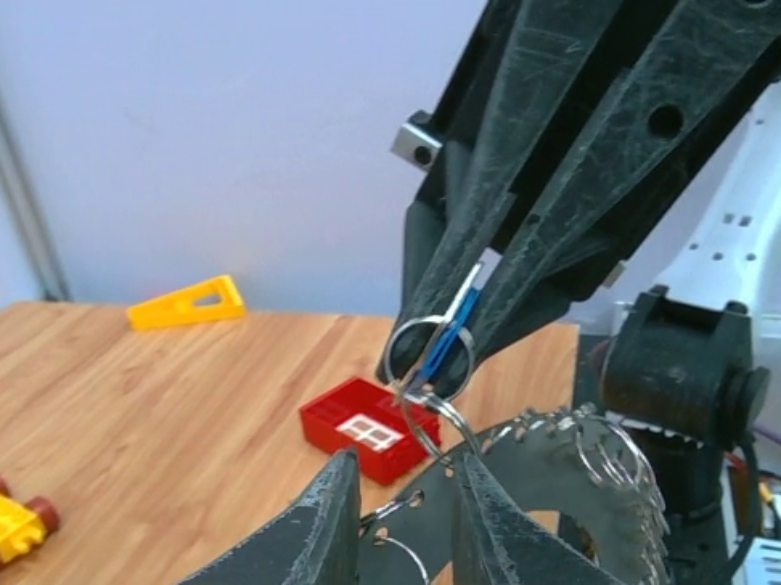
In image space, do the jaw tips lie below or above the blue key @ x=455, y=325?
below

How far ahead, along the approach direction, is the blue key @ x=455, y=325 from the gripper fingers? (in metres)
0.021 m

